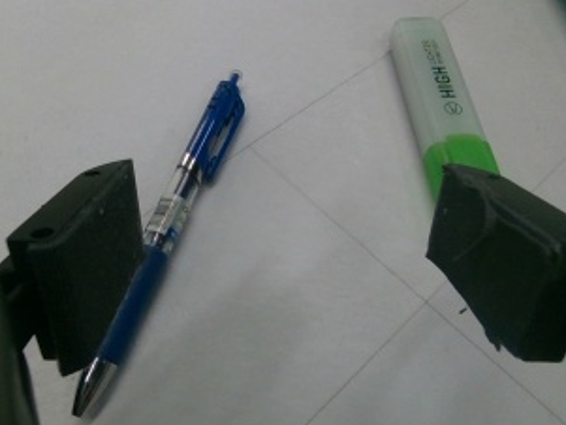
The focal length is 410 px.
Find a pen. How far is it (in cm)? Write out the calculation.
Location: (207, 145)
Endpoints: (76, 415), (236, 85)
Apparent size = sqrt((236 - 76)^2 + (415 - 85)^2) = 367 px
Actual size: about 13.7 cm
Depth = focal length * actual size / apparent size = 410 * 13.7 / 367 = 15.3 cm
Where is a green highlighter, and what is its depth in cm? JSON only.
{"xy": [446, 125], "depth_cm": 15.6}
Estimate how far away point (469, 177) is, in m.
0.089
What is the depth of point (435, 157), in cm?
15.3
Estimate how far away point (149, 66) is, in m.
0.199
